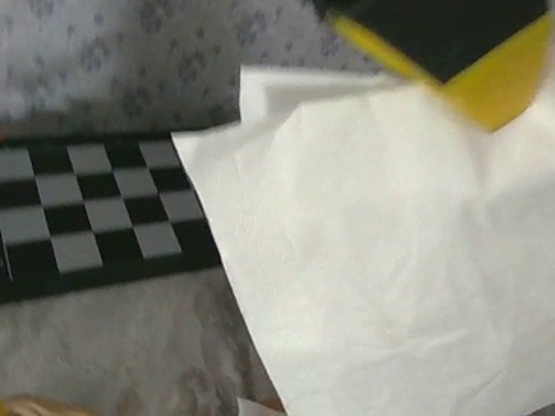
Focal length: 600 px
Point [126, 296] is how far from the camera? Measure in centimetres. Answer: 59.9 centimetres
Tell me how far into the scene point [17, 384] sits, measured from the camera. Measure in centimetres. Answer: 50.8 centimetres
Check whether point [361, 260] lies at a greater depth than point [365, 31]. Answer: yes
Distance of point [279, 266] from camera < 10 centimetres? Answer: no
